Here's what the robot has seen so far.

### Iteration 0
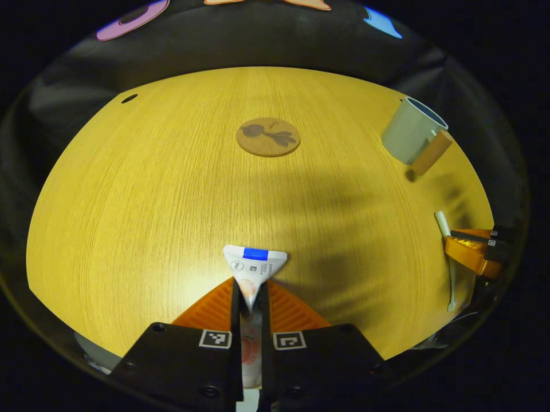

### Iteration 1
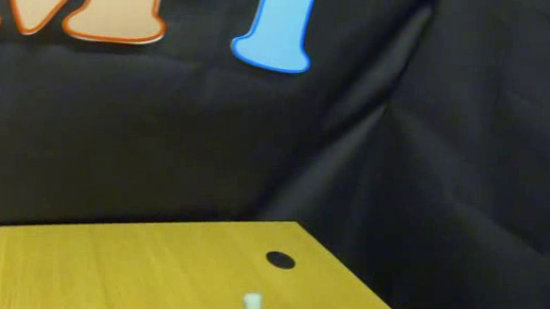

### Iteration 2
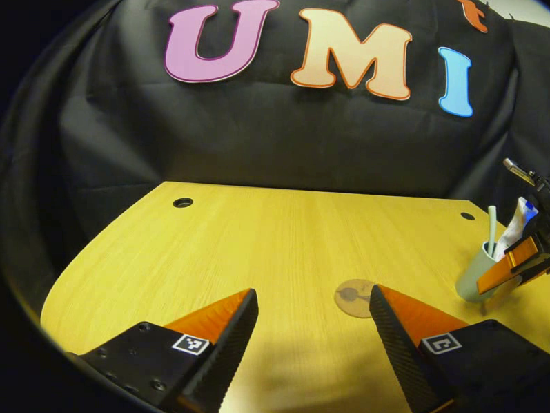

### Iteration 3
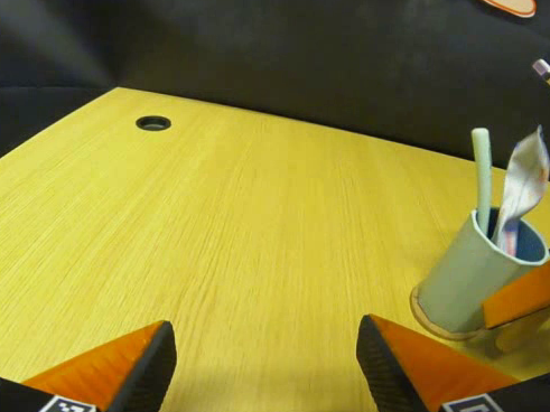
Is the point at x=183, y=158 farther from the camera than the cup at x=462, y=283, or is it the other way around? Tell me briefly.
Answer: The point at x=183, y=158 is farther.
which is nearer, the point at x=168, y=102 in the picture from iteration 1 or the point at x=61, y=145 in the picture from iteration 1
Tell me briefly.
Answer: Should be the point at x=61, y=145 in the picture from iteration 1.
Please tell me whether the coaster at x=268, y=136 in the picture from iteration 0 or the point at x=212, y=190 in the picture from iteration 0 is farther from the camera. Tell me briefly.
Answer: the coaster at x=268, y=136 in the picture from iteration 0
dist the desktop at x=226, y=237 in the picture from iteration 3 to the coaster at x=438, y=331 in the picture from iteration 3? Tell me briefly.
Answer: Somewhere around 9.3 inches.
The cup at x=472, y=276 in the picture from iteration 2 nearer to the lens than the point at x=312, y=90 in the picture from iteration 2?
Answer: yes
